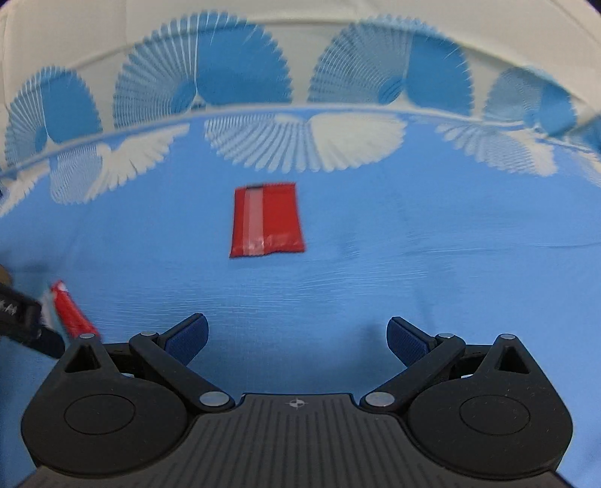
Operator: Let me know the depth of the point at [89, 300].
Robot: 17.8 centimeters
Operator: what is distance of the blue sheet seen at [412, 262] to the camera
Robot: 19.0 centimeters
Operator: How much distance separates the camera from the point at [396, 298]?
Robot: 17.2 centimeters
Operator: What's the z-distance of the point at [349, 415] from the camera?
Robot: 5.2 centimeters
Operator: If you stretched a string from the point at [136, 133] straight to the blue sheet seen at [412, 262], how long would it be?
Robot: 40.8 centimeters
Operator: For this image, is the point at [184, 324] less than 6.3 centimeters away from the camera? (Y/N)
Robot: N
